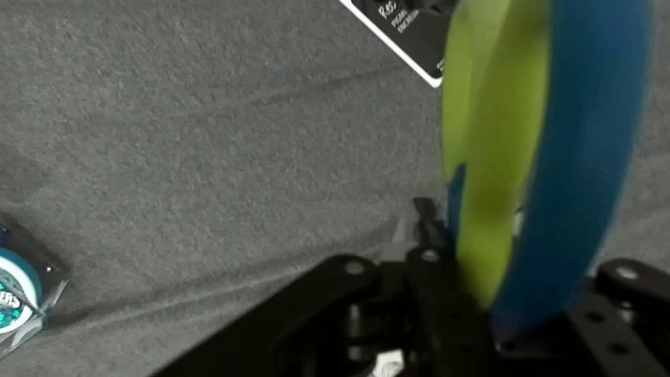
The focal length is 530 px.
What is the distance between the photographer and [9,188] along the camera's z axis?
469 mm

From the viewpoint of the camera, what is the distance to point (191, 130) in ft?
1.510

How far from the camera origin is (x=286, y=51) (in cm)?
43.9

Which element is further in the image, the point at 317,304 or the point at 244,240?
the point at 244,240

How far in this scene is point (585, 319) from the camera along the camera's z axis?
0.314ft

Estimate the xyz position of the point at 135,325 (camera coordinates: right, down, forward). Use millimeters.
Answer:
(-192, 132, 526)

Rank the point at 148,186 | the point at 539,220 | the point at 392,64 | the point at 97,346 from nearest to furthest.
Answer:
the point at 539,220 < the point at 392,64 < the point at 148,186 < the point at 97,346

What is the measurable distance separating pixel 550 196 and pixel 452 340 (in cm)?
3.0

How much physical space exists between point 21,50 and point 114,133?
0.299 feet

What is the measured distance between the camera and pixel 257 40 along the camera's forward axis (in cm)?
43.5

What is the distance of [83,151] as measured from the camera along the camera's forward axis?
18.18 inches

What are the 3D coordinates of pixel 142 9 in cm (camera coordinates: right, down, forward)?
(-15.0, -14.0, 42.2)

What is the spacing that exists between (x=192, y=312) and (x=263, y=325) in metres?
0.451

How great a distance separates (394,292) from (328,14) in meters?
0.348

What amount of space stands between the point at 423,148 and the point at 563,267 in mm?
397

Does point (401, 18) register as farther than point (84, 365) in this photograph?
No

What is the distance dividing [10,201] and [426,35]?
38.0cm

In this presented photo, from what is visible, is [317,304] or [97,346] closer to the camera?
[317,304]

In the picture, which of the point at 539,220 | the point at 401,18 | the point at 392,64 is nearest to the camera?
the point at 539,220

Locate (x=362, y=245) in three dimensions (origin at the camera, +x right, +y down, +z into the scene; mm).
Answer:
(26, 55, 510)

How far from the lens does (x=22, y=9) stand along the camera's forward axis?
41.8 cm

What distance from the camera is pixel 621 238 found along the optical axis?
532 mm

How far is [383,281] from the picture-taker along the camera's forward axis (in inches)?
4.91
